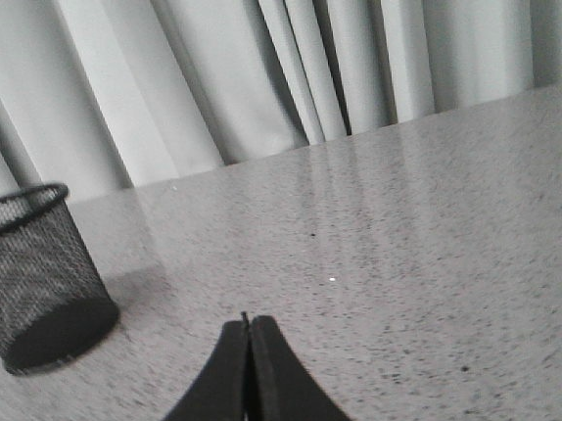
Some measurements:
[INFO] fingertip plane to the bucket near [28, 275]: 161 millimeters.
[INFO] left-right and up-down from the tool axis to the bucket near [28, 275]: Left: 131 millimeters, down: 58 millimeters.
